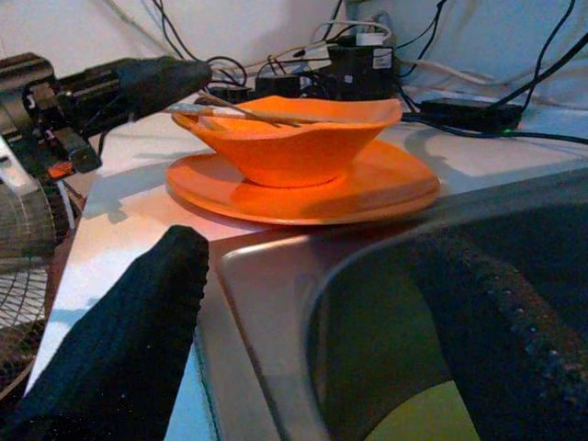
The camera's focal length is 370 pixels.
* **the spot at [340, 235] distance from lens:** 0.25 meters
* **the spot at [109, 82] distance from lens:** 0.23 meters
* **the spot at [274, 306] distance from lens:** 0.19 meters
* **the spot at [382, 42] distance from lens:** 0.67 meters
* **the spot at [525, 22] distance from lens:** 0.46 meters
* **the spot at [210, 131] distance from lens:** 0.26 meters
* **camera range to the spot at [350, 256]:** 0.23 meters
* **range the spot at [350, 256] to the spot at [210, 131]:** 0.13 meters
